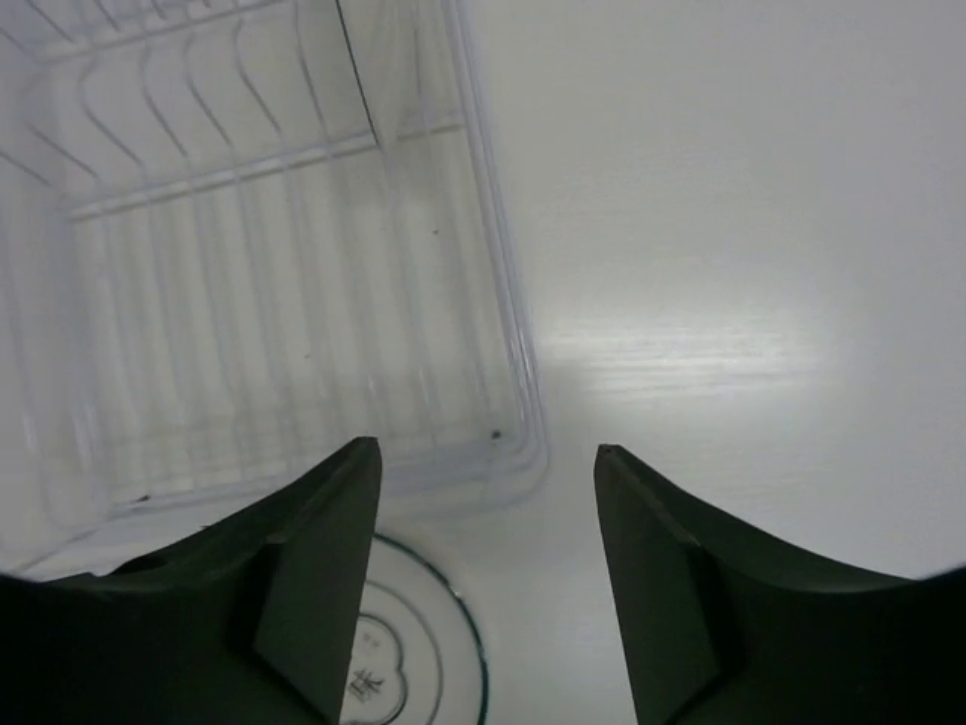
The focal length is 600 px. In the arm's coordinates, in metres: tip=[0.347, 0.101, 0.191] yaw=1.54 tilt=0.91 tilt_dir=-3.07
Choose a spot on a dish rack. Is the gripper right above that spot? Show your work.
Dish rack: at (257, 265)
Where the gripper would land: (532, 422)
Error right in the image: about -0.173 m
Error up in the image: about 0.100 m
Image right, in the arm's axes = (cos(yaw), sin(yaw)) = (cos(1.54), sin(1.54)) = (0.031, 1.000)
Image up, in the arm's axes = (-sin(yaw), cos(yaw)) = (-1.000, 0.031)
Move = error right * image right + error up * image up = -0.173 * (0.031, 1.000) + 0.100 * (-1.000, 0.031) = (-0.105, -0.170) m
New position = tip + move = (0.347, 0.101) + (-0.105, -0.170) = (0.242, -0.069) m
Length of the move = sqrt((-0.105)^2 + (-0.170)^2) = 0.200 m
Lined up (within 0.02 m)? 0.200 >= 0.02, so no
